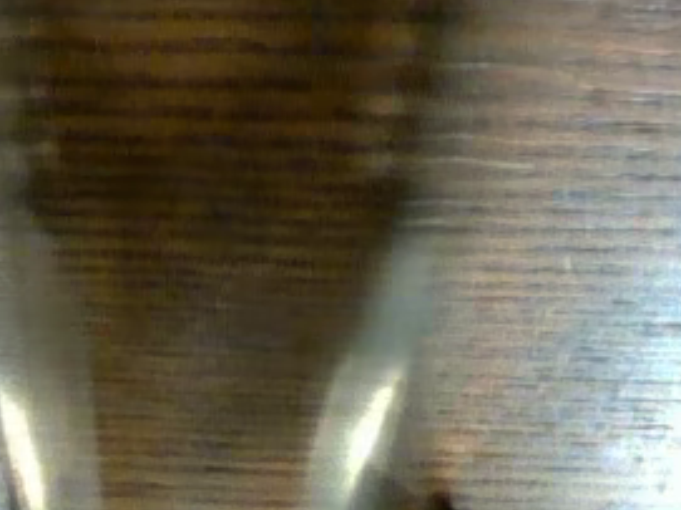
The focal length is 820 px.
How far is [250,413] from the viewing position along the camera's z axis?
0.290 feet

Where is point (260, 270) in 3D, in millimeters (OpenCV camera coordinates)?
(-8, 2, 81)

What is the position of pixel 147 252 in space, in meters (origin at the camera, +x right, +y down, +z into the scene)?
(-0.019, 0.000, 0.079)

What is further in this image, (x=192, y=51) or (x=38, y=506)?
(x=38, y=506)

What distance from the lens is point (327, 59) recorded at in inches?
2.83

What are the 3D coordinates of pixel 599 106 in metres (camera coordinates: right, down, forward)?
(0.023, -0.013, 0.077)

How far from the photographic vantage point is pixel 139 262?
0.259 feet

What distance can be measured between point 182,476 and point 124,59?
48 millimetres

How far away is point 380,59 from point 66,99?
0.092ft

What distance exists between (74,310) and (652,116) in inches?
2.28

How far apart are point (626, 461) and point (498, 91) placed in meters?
0.05

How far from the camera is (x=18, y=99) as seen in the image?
71 millimetres

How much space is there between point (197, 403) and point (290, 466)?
0.01 meters

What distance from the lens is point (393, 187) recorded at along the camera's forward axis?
0.08m

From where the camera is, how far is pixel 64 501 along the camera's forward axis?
9.2cm

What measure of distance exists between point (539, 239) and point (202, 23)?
0.125ft

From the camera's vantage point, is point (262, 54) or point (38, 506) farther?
point (38, 506)

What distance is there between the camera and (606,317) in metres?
0.09

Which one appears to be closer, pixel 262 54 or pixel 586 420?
pixel 262 54

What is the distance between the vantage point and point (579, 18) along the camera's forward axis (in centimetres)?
7.3

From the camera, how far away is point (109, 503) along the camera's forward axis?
0.304 feet
